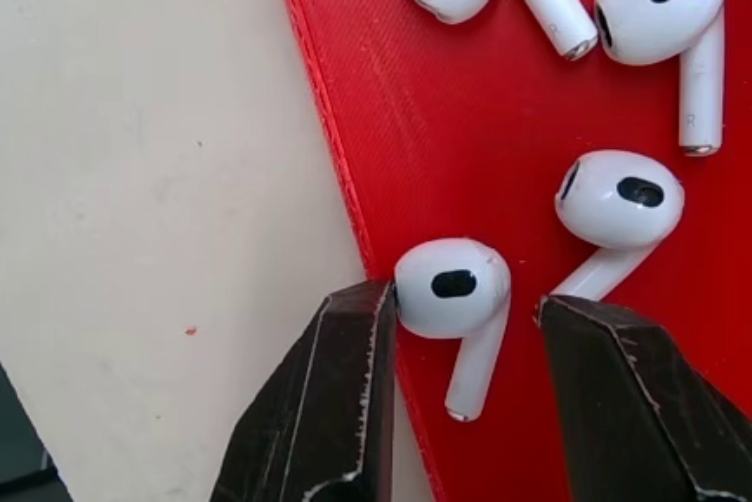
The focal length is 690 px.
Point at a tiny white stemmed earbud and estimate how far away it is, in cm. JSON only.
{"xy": [454, 278], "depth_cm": 9.9}
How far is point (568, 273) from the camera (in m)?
0.112
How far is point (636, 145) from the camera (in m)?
0.107
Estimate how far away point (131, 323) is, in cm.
11.2
